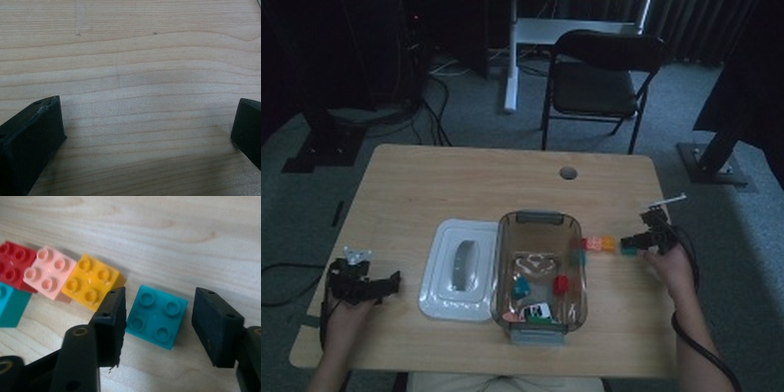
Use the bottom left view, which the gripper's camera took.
- Please work out how wide the small teal plastic block @ (156, 317) is. (Unit: centimeters) Roughly is fine.
- 3 cm
- Depth of the small teal plastic block @ (156, 317) from the viewer? (Unit: centimeters) Roughly is fine.
- 11 cm
- Depth estimate for the yellow plastic block @ (92, 282), please. (Unit: centimeters) Roughly is fine.
- 12 cm
